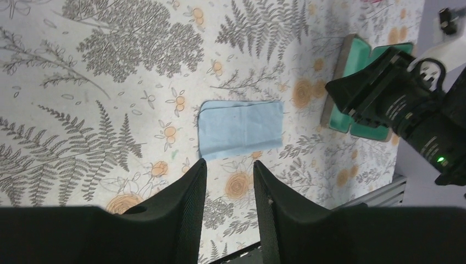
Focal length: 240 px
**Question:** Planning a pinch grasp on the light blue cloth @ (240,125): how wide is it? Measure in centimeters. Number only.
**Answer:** 7.1

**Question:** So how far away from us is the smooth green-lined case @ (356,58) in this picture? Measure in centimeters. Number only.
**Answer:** 40.5

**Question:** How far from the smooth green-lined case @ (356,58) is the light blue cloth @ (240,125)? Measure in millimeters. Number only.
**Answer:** 255

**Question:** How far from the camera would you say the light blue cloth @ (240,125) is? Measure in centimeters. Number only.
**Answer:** 30.9

